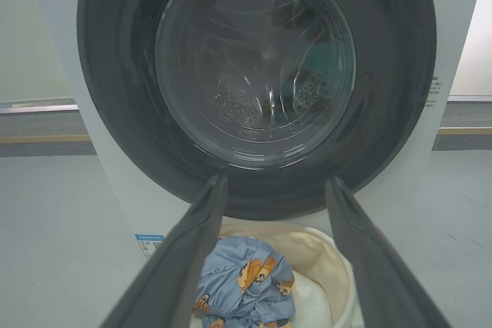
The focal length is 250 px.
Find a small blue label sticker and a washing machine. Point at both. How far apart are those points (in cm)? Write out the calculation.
Small blue label sticker: at (149, 241), depth ≈ 55.6 cm
Washing machine: at (267, 83), depth ≈ 42.0 cm
Offset across the image ≈ 41.8 cm
Depth offset = 55.6 - 42.0 = 13.6 cm
Total distance = sqrt(offset across the image^2 + depth offset^2) = sqrt(41.8^2 + 13.6^2) = 44.0 cm
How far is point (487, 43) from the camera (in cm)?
118.0
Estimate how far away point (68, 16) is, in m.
0.321
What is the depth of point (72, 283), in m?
0.600
